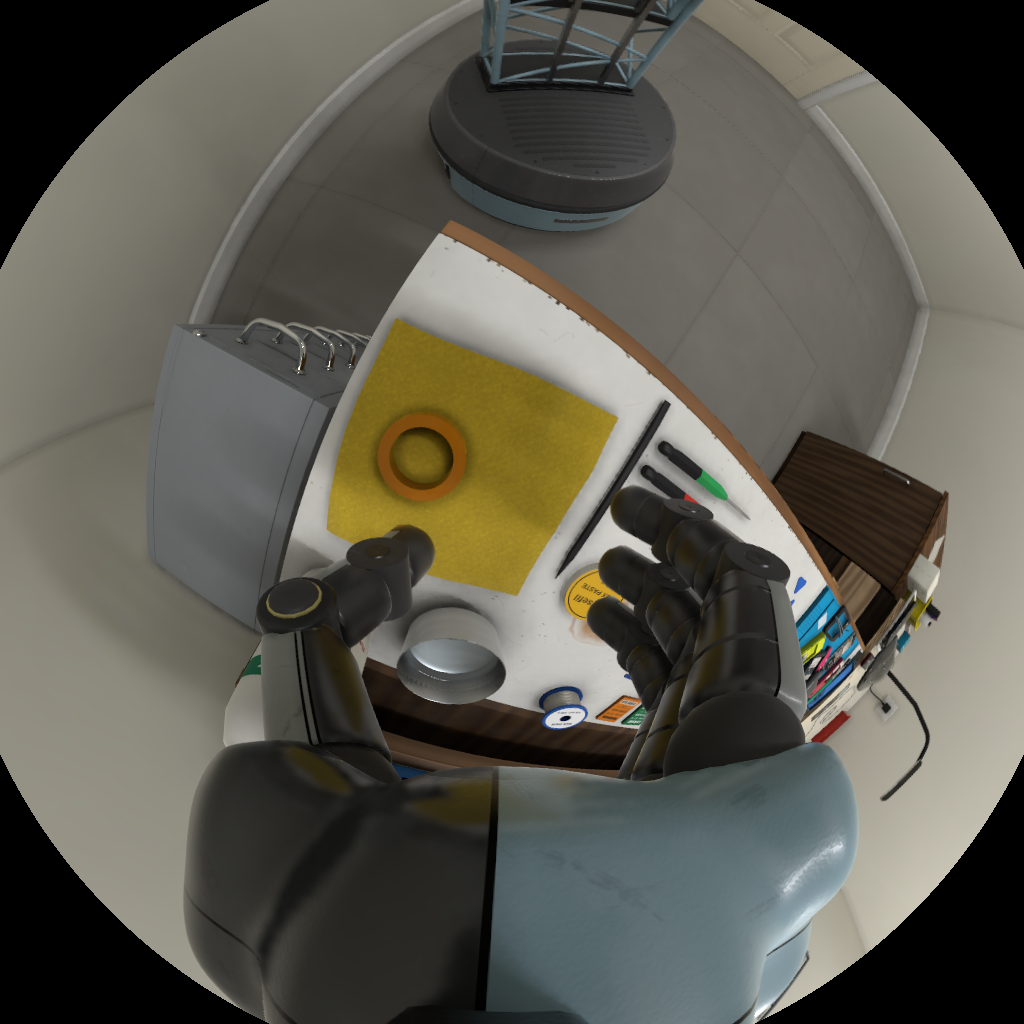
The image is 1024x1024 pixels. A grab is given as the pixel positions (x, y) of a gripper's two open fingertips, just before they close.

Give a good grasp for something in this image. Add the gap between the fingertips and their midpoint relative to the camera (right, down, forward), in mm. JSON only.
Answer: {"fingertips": [[530, 709], [592, 694]], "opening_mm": 68, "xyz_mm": [52, 202, 320]}

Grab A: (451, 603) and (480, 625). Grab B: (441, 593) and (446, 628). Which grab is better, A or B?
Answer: B

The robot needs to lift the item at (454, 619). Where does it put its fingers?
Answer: [[396, 615], [510, 622]]

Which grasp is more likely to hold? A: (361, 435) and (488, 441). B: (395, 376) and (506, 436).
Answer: A

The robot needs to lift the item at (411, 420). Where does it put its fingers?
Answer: [[370, 426], [475, 484]]

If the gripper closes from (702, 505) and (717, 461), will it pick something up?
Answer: Yes

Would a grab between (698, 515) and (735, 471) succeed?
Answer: Yes

